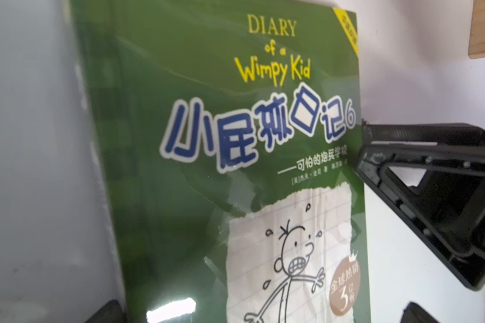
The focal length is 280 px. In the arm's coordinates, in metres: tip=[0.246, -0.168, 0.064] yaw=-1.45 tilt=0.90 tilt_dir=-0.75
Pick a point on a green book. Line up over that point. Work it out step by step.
Green book: pixel (217, 72)
Spot straight below the gripper: (214, 286)
Error right in the picture ≈ -0.005 m
Error up in the picture ≈ 0.081 m
Picture right, in the arm's axes = (cos(yaw), sin(yaw)) = (cos(-1.45), sin(-1.45)) = (0.121, -0.993)
Picture up, in the arm's axes = (-sin(yaw), cos(yaw)) = (0.993, 0.121)
Move = error right × picture right + error up × picture up = -0.005 × (0.121, -0.993) + 0.081 × (0.993, 0.121) = (0.080, 0.015) m
Goal = tip + move = (0.246, -0.168) + (0.080, 0.015) = (0.326, -0.153) m
Distance to move = √(0.080² + 0.015²) = 0.081 m
Already lined up (within 0.02 m)? 0.081 ≥ 0.02, so no
